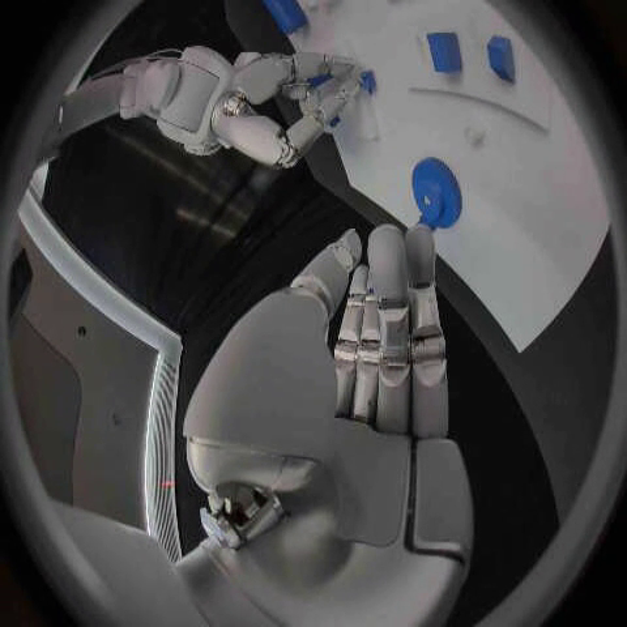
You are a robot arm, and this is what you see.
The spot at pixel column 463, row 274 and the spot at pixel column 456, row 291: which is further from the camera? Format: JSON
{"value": "spot at pixel column 456, row 291"}

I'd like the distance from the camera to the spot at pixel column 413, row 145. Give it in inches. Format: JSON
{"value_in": 5.3}

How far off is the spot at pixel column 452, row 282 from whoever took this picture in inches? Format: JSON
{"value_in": 8.2}

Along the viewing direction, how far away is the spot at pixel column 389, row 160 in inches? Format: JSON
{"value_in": 7.2}

